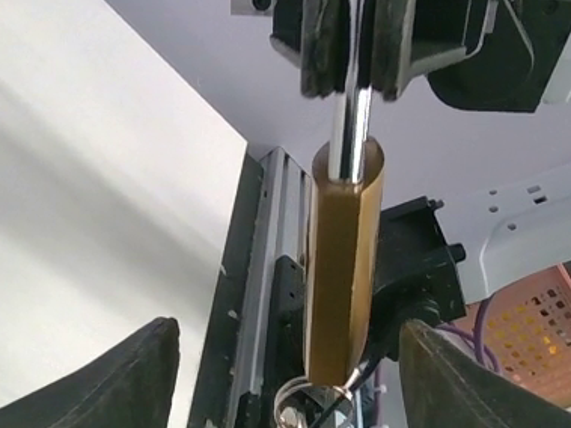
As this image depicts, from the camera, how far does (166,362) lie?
0.142 metres

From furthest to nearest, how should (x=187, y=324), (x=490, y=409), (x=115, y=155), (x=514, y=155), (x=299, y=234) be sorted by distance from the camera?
(x=514, y=155) > (x=299, y=234) > (x=115, y=155) > (x=187, y=324) > (x=490, y=409)

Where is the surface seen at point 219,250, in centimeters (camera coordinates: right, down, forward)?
(-5.4, 3.0, 47.6)

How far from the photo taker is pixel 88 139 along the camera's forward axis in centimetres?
42.7

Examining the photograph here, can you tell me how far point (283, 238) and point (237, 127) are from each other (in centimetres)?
18.0

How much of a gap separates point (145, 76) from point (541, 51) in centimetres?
38.1

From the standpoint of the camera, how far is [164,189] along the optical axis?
46.9cm

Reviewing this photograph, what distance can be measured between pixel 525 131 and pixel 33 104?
552 mm

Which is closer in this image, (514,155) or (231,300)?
(231,300)

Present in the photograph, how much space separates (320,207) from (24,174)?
11.41 inches

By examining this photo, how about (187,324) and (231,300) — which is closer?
(187,324)

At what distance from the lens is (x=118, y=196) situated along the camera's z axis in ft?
1.360

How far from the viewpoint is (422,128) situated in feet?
2.317

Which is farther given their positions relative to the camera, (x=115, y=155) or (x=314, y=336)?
(x=115, y=155)

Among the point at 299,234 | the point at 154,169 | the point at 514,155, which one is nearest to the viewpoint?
the point at 154,169

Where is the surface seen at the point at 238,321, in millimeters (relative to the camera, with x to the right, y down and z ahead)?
(-38, 87, 471)

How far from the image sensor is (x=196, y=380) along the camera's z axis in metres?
0.368

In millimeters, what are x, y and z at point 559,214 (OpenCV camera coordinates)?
(176, 1, 370)

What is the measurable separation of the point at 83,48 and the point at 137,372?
17.30 inches

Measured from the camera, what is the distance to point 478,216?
1.291 ft

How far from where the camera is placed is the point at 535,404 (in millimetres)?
90

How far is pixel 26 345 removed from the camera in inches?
11.15

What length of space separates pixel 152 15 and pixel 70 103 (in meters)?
0.232
